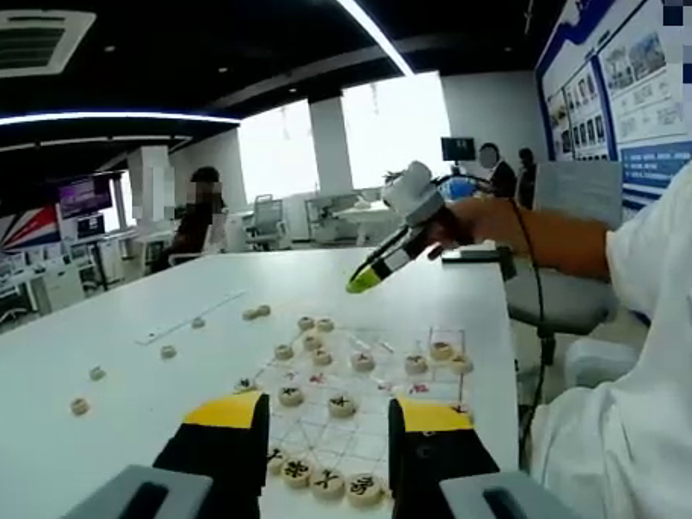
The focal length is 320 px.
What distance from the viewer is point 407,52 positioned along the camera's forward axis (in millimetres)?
3500

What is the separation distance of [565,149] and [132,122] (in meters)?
6.420

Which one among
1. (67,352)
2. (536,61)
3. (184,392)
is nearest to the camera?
(184,392)

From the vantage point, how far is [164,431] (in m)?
0.267

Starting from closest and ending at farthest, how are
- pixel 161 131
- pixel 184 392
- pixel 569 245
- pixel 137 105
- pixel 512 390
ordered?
1. pixel 512 390
2. pixel 184 392
3. pixel 569 245
4. pixel 137 105
5. pixel 161 131

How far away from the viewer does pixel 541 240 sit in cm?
41.1

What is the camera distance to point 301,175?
5.262 meters

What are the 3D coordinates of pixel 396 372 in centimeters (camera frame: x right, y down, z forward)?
(6.2, 13.3, 36.1)

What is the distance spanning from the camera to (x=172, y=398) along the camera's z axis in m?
0.331

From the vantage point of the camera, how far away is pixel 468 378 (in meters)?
0.324

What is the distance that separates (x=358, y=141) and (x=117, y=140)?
4430 millimetres

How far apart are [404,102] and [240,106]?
2.909 metres

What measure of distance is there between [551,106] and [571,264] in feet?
13.505

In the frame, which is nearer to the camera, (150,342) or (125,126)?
(150,342)

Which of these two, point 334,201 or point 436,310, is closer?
point 436,310

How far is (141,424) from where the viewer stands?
27.6 centimetres

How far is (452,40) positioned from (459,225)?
13.316 ft

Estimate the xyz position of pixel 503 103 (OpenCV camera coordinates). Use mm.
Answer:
(2335, -2224, 3884)

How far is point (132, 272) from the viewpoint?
4206 mm

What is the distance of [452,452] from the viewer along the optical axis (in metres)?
0.072

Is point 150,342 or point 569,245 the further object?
point 150,342

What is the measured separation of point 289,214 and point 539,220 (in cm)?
488.8

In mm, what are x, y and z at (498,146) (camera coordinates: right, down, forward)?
(2233, -1603, 4074)
